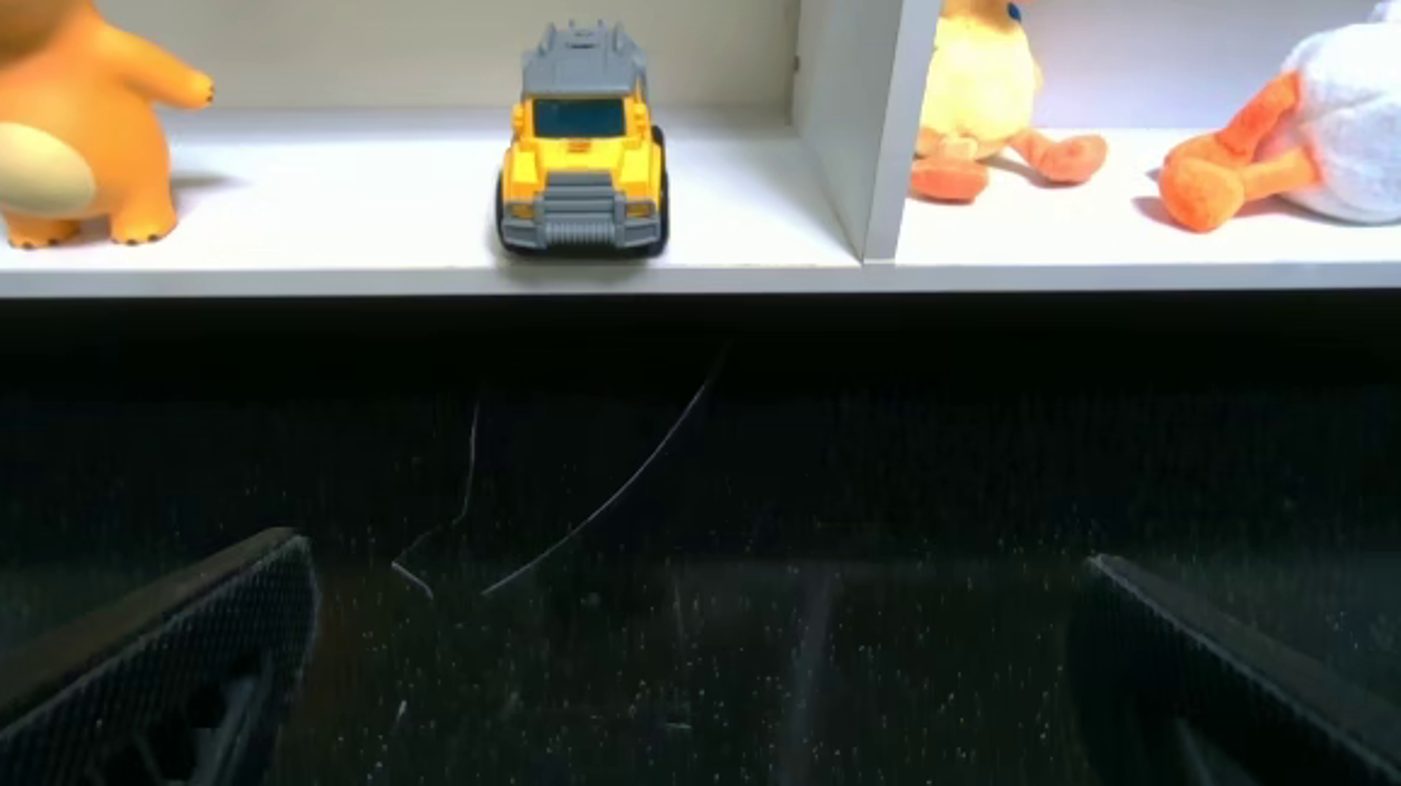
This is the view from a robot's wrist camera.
**Move the orange toy at (49, 81), not the camera: which way, horizontally, gets it centred in the image? Return JSON.**
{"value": "right"}

**To reach the yellow duck at (986, 73), which way would the orange toy at (49, 81) need to slide across the image, right or left? Return JSON.**
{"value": "right"}

**Image-space vertical direction needed to move the yellow duck at (986, 73) onto the yellow truck at (581, 201): up or down? Return JSON.**
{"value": "down"}

**Which direction, right or left, gets the orange toy at (49, 81) over to the yellow truck at (581, 201)? Return JSON.**
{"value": "right"}

